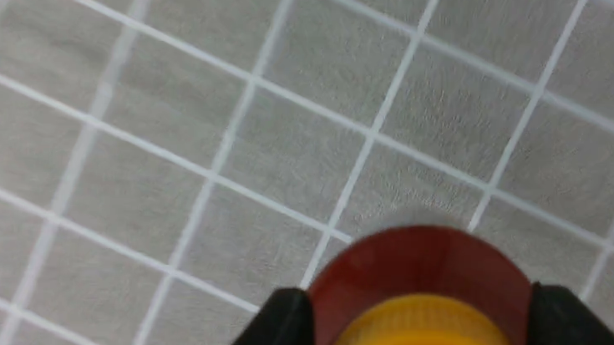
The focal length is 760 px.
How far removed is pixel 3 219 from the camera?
0.304 m

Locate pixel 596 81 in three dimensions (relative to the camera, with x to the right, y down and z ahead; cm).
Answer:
(10.2, -3.2, 25.8)

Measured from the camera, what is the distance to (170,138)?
11.31 inches

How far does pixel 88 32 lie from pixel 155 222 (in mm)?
74

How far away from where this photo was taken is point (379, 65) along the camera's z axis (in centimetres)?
27.0

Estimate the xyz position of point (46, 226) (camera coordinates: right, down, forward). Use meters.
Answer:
(-0.097, 0.020, 0.301)

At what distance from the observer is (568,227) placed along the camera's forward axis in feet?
0.881

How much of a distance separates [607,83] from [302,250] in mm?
126

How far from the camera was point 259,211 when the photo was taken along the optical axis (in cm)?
28.6

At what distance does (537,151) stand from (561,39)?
0.041m

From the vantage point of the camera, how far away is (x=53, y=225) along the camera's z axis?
0.300m

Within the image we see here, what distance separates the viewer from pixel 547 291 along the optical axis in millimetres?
109

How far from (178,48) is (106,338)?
115 millimetres

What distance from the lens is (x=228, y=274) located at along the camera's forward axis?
0.958 feet

